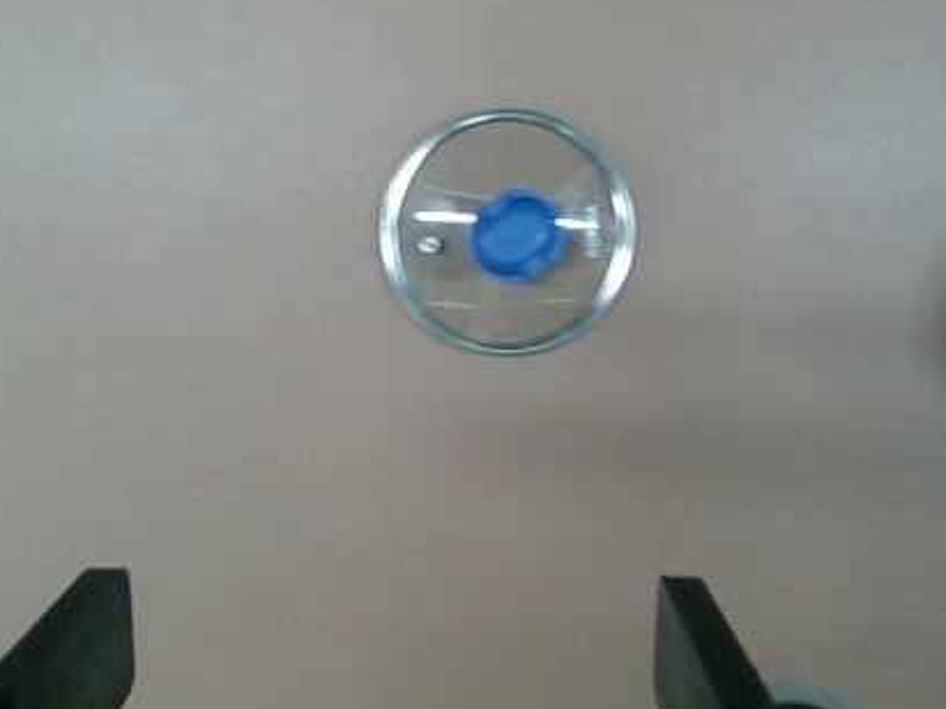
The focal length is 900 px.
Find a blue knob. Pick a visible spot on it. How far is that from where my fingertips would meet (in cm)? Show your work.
Where the fingertips would meet: pixel (395, 628), depth: about 16.4 cm
Blue knob: pixel (519, 240), depth: about 57.7 cm
Forward = object depth - fingertip depth = 57.7 - 16.4 = 41.3 cm
Right of the fingertips: about 5.4 cm
Down from the fingertips: about -9.5 cm
Total distance = sqrt(forward^2 + right^2 + down^2) = sqrt(41.3^2 + 5.4^2 + (-9.5)^2) = 42.7 cm
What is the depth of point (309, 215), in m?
0.623
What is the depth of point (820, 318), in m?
0.641
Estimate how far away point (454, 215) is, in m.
0.626
